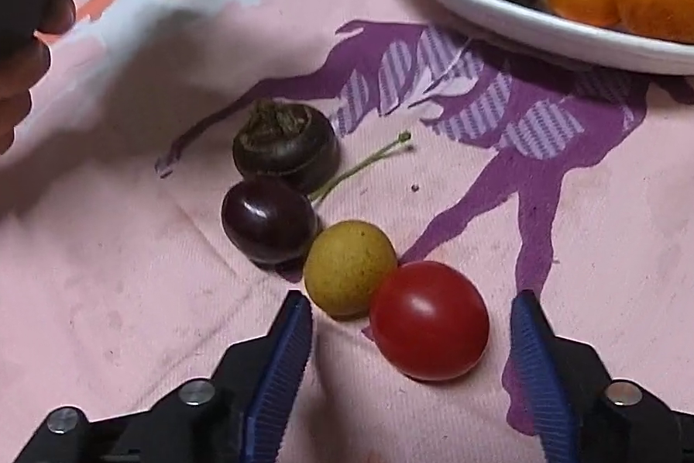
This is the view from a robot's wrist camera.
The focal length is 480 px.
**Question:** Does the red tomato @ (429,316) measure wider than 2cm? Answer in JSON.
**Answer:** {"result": true}

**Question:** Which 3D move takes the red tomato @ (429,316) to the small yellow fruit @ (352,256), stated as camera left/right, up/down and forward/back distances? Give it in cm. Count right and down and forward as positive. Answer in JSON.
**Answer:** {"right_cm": -2.0, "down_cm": -1.2, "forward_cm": 1.6}

